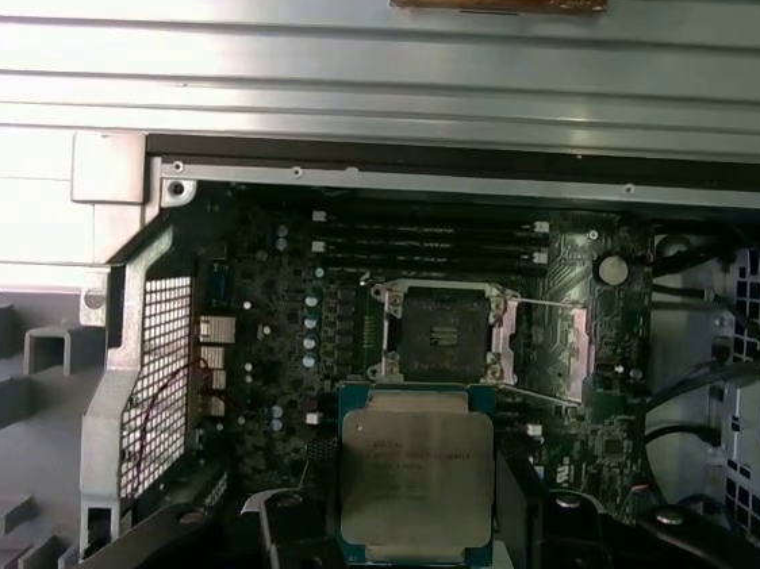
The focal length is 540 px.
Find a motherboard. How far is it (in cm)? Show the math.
Pixel: (340, 288)
Endpoints: (202, 336), (646, 359)
Size in pixels = √((646 - 202)² + (359 - 336)²) = 445 px
Physical size ≈ 30.0 cm
Distance from the camera = focal length · physical size / size in pixels = 540 · 30.0 / 445 = 36.4 cm
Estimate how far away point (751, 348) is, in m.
0.36
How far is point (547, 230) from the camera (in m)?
0.35
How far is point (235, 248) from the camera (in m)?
0.37
